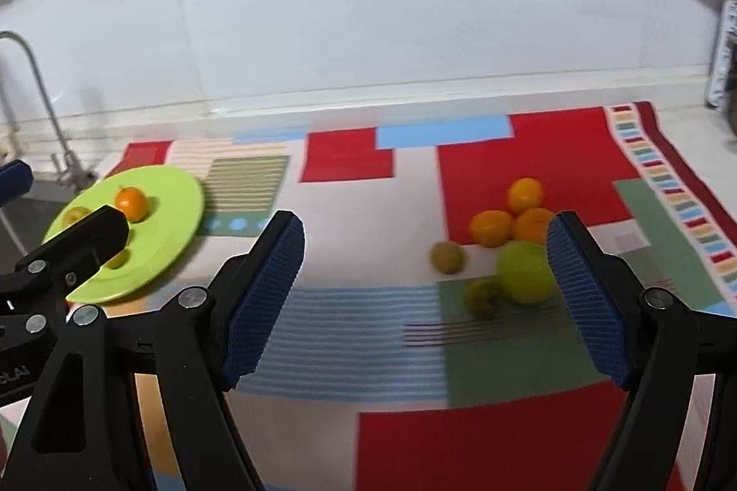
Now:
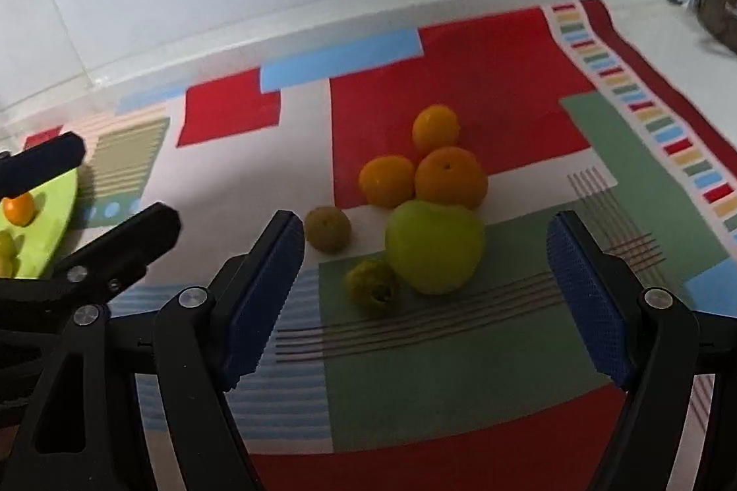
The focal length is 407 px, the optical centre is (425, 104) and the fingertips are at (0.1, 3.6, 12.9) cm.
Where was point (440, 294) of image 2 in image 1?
[531, 305]
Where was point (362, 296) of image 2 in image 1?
[477, 304]
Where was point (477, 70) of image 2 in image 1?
[553, 153]
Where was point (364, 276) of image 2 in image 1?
[480, 290]
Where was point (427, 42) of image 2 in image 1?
[515, 126]
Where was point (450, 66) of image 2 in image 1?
[532, 148]
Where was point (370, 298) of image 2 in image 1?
[485, 305]
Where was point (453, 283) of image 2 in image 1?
[540, 298]
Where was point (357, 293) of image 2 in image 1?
[474, 301]
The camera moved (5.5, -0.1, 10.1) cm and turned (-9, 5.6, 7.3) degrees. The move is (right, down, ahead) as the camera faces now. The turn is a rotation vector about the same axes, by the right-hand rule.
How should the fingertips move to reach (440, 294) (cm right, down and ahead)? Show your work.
Match in image 1: (531, 305)
Lens distortion: too large to triangulate
Estimated depth: about 18.1 cm
Right of the camera: about 0.7 cm
Down from the camera: about 9.1 cm
From the fingertips = (right, down, depth) - fingertips = (0.7, 9.1, 18.1) - (0.1, 3.6, 12.9) = (0.6, 5.5, 5.2) cm
If I closed now, would that point be between the fingertips? no
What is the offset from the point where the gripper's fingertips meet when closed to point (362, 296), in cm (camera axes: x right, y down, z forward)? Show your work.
Match in image 1: (477, 304)
Lens distortion: too large to triangulate
Estimated depth: about 17.8 cm
Right of the camera: about -3.0 cm
Down from the camera: about 9.2 cm
From the fingertips = (right, down, depth) - fingertips = (-3.0, 9.2, 17.8) - (0.1, 3.6, 12.9) = (-3.1, 5.6, 4.9) cm
If I closed now, would that point be between the fingertips? no
